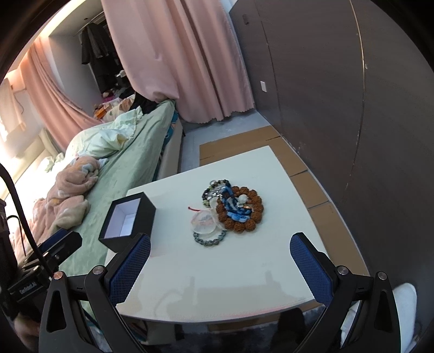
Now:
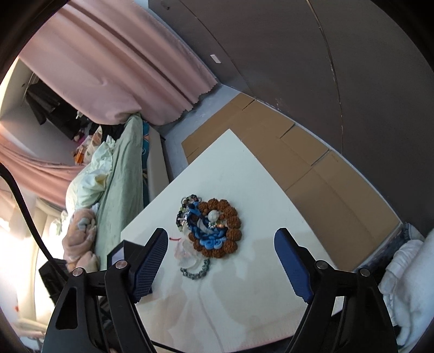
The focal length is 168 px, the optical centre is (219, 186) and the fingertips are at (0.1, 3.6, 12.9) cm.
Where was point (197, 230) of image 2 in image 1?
[227, 203]
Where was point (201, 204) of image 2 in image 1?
[235, 187]
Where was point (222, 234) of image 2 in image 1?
[248, 212]
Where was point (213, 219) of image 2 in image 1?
[242, 200]
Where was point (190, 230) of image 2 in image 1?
[220, 202]
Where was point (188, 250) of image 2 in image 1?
[209, 220]
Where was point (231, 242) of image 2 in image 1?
[253, 221]
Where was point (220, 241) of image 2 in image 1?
[245, 217]
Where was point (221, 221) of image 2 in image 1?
[247, 205]
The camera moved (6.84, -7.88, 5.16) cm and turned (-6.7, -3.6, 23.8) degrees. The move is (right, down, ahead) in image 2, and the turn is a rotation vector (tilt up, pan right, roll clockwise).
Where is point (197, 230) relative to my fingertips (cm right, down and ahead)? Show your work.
In image 1: (227, 203)
Lens distortion: small
Corrected for the turn = (227, 203) rotated by (6.7, 3.6, -23.8) degrees = (239, 177)
Shift in y = 177 - 230 = -53 px
Pixels from centre = 177 - 186 = -9 px
Depth = (focal length * move down - pixels from centre * move ahead) / shift = (168 * (-7.88) - (-9) * 5.16) / (-53) = (-1323.84 - (-46.44)) / (-53) = -1277.4 / (-53) = 24.1 cm
Right of the camera ~ -3.3 cm
Down from the camera ~ 6.4 cm
From the fingertips = (right, down, depth) - fingertips = (-3.3, 6.4, 24.1) - (0.1, 3.6, 12.9) = (-3.4, 2.8, 11.2) cm
Between the fingers? no
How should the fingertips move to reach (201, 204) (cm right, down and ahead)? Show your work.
In image 1: (235, 187)
Lens distortion: small
Corrected for the turn = (235, 187) rotated by (6.7, 3.6, -23.8) degrees = (241, 159)
Shift in y = 159 - 204 = -45 px
Pixels from centre = 159 - 186 = -27 px
Depth = (focal length * move down - pixels from centre * move ahead) / shift = (168 * (-7.88) - (-27) * 5.16) / (-45) = (-1323.84 - (-139.32)) / (-45) = -1184.52 / (-45) = 26.3 cm
Right of the camera = (x - centre x) * depth / focal length = (201 - 219) * 26.3 / 168 = -2.8 cm
Down from the camera = (y - centre y) * depth / focal length = (204 - 186) * 26.3 / 168 = 2.8 cm
From the fingertips = (right, down, depth) - fingertips = (-2.8, 2.8, 26.3) - (0.1, 3.6, 12.9) = (-2.9, -0.8, 13.4) cm
Between the fingers? no
